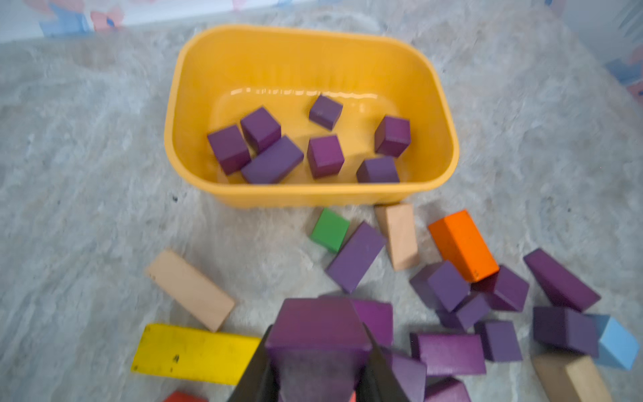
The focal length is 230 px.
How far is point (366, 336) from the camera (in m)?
0.072
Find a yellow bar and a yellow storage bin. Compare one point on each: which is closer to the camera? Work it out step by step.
Yellow bar: pixel (186, 353), depth ≈ 16.6 cm
Yellow storage bin: pixel (244, 67), depth ≈ 24.1 cm
Compare the depths: 16.6 < 24.1
Closer to the camera: yellow bar
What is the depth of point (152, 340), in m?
0.166
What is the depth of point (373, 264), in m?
0.222
